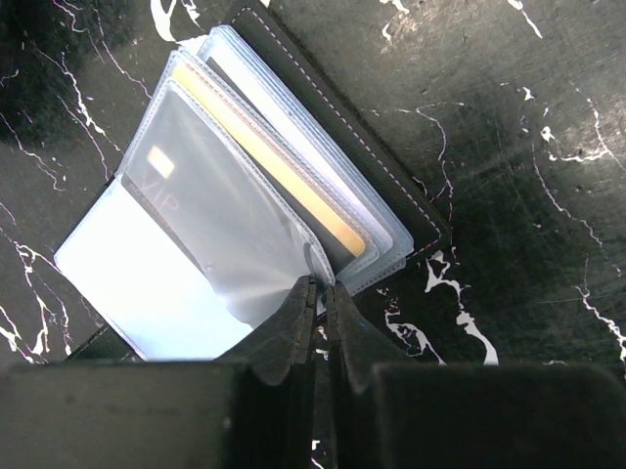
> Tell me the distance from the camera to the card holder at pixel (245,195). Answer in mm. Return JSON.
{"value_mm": 147}
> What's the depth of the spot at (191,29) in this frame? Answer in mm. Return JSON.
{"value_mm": 150}
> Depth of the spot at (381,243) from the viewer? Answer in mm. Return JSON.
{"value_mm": 137}
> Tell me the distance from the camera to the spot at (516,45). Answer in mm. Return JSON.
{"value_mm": 120}
